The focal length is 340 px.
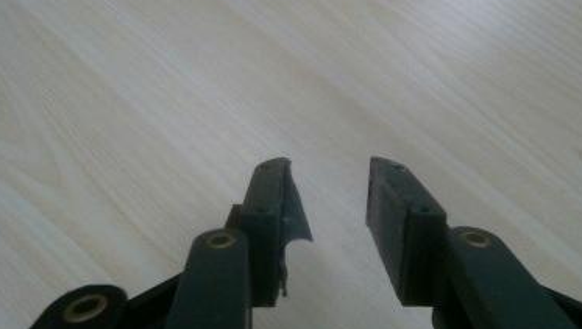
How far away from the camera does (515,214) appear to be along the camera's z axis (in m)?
0.169

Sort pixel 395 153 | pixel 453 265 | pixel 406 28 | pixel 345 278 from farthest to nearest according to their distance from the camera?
pixel 406 28 → pixel 395 153 → pixel 345 278 → pixel 453 265

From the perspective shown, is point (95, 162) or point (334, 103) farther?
point (334, 103)

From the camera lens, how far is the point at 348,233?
0.159 metres

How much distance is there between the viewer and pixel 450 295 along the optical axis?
0.067m

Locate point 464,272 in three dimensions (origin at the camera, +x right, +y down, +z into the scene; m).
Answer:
(0.031, 0.019, 0.060)

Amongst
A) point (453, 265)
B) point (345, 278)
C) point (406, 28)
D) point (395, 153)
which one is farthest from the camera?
point (406, 28)

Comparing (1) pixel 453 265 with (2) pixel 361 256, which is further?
(2) pixel 361 256

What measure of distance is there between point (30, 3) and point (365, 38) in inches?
7.41

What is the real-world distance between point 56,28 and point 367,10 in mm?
176

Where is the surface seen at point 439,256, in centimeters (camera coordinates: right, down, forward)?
(3.2, 2.0, 7.3)

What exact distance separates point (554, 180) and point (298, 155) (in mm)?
138

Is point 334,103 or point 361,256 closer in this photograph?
point 361,256

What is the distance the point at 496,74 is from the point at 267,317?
186 millimetres

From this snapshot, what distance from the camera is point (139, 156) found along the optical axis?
0.163 metres

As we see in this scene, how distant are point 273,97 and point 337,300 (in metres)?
0.104

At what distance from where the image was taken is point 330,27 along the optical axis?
0.199 m

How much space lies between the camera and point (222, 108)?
0.575 ft

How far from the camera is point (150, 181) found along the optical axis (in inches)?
6.26

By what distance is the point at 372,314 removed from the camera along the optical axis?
14.7 cm

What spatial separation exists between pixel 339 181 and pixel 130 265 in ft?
0.332

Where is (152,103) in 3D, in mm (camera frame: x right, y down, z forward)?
(-70, -31, 173)

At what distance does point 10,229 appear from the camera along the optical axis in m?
0.147
